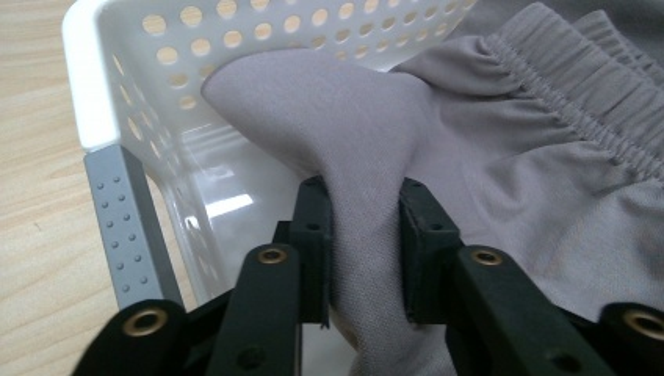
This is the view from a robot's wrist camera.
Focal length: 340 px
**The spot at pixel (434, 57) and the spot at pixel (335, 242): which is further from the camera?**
the spot at pixel (434, 57)

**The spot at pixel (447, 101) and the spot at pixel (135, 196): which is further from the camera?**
the spot at pixel (447, 101)

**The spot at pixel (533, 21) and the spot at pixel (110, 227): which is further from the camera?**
the spot at pixel (533, 21)

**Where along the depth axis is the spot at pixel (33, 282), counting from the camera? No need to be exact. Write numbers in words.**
one hundred fifty-six millimetres

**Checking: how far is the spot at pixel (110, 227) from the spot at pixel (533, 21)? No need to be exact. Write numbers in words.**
one hundred ninety-seven millimetres

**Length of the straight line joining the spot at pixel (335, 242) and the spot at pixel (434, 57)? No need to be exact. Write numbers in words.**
one hundred thirty-two millimetres

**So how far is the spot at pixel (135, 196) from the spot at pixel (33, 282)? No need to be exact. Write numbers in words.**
one hundred twelve millimetres

